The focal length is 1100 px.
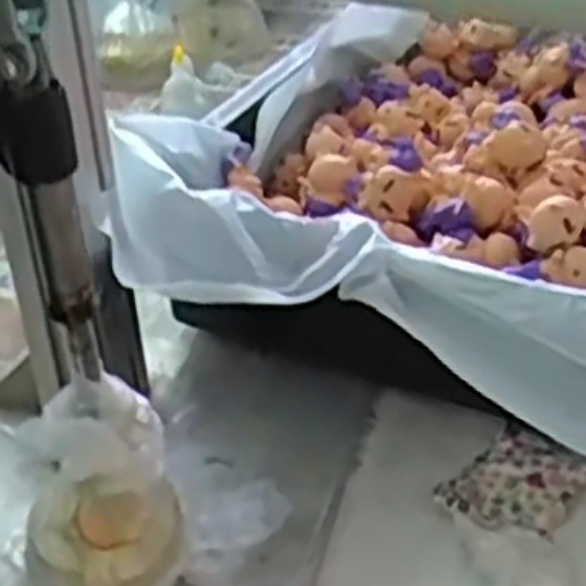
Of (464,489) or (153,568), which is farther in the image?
(464,489)

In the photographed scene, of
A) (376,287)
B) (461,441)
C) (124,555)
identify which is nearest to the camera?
(124,555)

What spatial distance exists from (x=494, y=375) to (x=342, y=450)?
115 mm

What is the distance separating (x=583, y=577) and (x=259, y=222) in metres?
0.222

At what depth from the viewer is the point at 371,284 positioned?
20.10 inches

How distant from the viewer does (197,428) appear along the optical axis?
572 millimetres

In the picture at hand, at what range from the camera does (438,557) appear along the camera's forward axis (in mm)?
503

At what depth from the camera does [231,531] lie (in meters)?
0.497

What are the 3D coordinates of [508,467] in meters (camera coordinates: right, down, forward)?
(0.106, 0.086, 0.540)

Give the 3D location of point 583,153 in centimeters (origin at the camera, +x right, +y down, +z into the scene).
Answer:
(17.3, -8.3, 64.6)

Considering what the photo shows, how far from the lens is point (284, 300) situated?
19.81 inches

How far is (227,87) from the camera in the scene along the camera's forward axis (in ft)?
3.214

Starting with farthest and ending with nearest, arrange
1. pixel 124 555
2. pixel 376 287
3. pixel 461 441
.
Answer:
pixel 461 441 → pixel 376 287 → pixel 124 555

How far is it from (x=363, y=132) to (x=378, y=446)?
0.252 m

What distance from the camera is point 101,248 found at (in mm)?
512

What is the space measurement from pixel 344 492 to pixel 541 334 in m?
0.129

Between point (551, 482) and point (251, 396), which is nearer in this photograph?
point (551, 482)

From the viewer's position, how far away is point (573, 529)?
1.661ft

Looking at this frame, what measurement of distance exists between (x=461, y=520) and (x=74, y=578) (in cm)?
17.8

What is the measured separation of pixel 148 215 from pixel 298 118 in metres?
0.223

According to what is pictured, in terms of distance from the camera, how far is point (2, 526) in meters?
0.528

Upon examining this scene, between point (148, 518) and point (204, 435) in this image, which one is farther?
point (204, 435)

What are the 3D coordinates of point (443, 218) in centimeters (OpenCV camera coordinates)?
(8.0, -3.9, 58.1)
